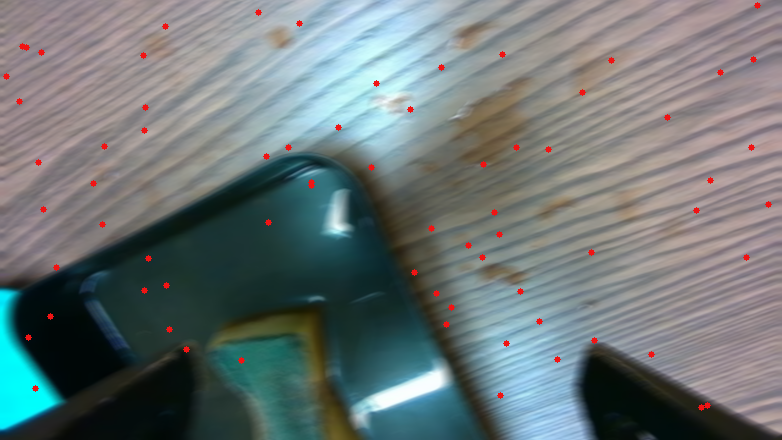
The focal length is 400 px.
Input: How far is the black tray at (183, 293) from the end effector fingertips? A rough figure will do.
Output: 7 inches
